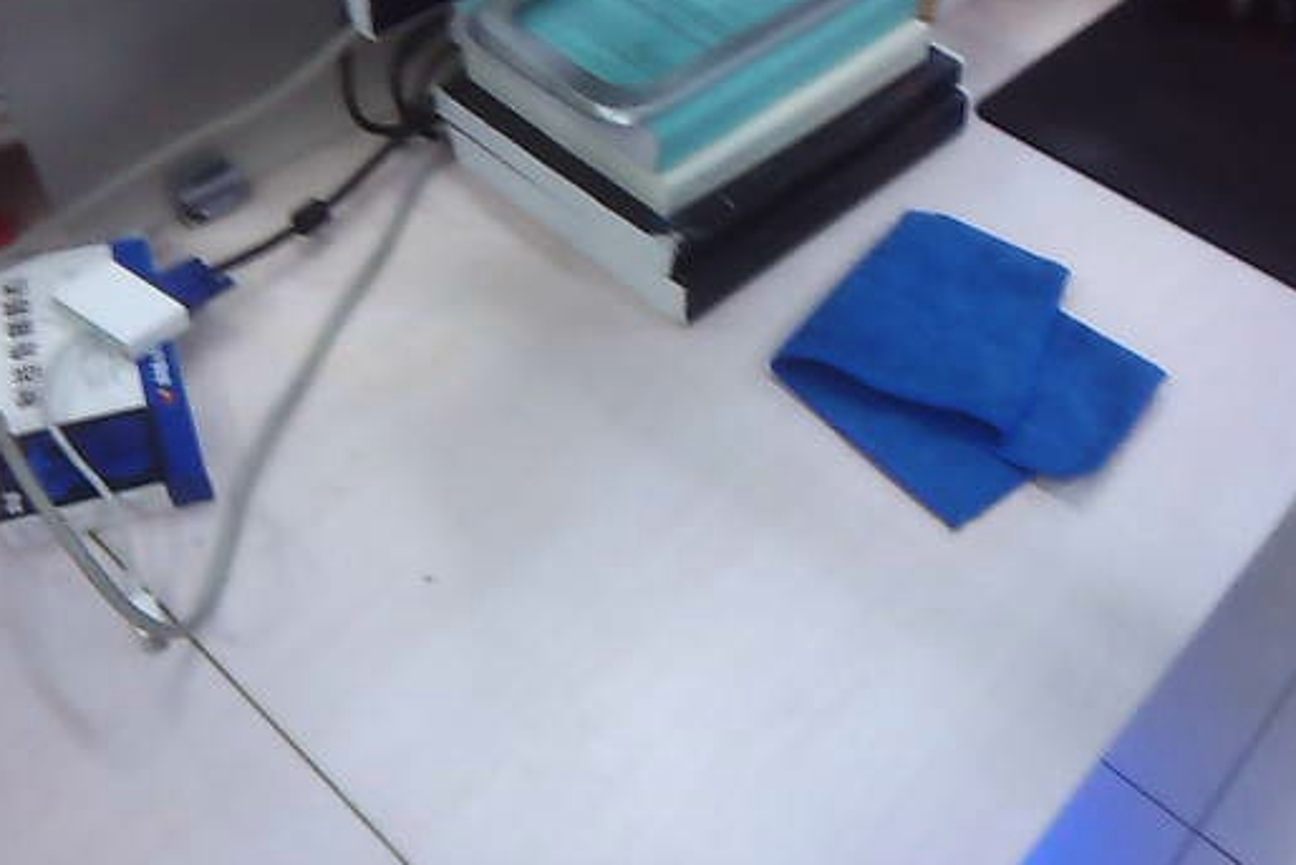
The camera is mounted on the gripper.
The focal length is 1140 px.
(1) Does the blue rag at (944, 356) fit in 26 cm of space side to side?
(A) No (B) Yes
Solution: B
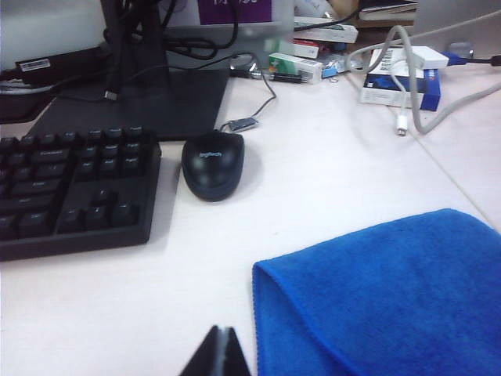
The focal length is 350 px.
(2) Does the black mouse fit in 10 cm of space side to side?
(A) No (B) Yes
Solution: B
